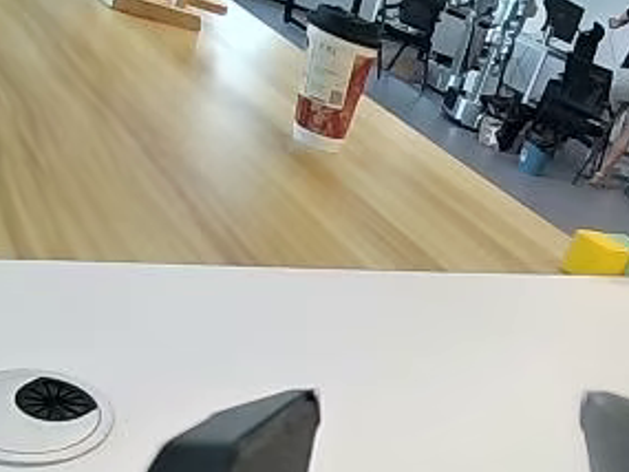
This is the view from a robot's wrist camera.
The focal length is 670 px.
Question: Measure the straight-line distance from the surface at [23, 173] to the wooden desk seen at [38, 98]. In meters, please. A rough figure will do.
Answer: 0.14

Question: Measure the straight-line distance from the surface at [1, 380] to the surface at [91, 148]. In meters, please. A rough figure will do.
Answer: 0.28

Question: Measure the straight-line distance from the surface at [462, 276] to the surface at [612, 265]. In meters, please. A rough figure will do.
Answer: 0.24

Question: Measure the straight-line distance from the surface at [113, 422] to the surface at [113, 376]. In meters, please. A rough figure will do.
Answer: 0.03

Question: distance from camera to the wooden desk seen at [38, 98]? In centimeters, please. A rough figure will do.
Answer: 61

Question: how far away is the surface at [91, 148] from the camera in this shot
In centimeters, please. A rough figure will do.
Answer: 55

